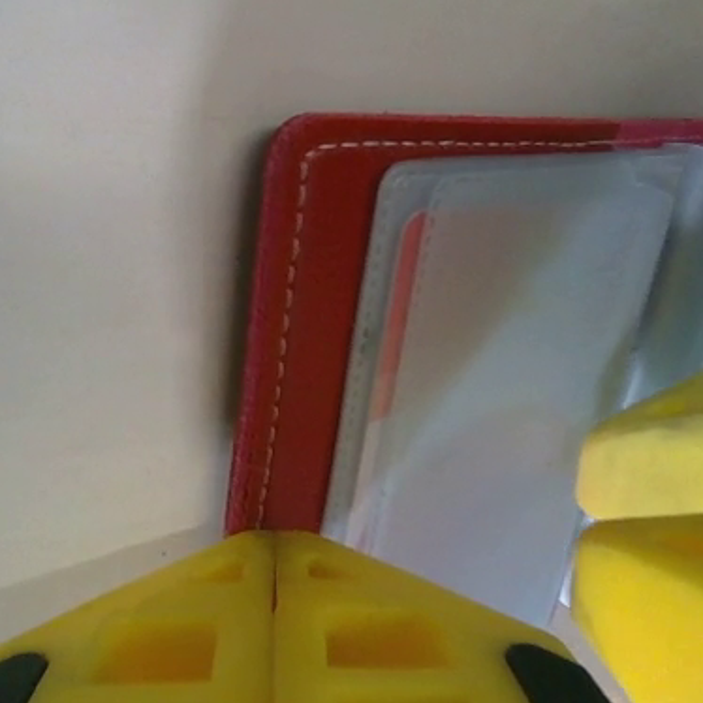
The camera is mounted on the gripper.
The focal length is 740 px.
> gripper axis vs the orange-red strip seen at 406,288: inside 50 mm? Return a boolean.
True
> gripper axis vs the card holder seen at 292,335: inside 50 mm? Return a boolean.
True
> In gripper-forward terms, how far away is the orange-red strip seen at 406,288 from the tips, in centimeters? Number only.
1.5
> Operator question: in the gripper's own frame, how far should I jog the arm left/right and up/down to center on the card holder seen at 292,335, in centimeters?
0.2 right and 3.1 up
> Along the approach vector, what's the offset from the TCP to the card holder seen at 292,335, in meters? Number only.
0.006
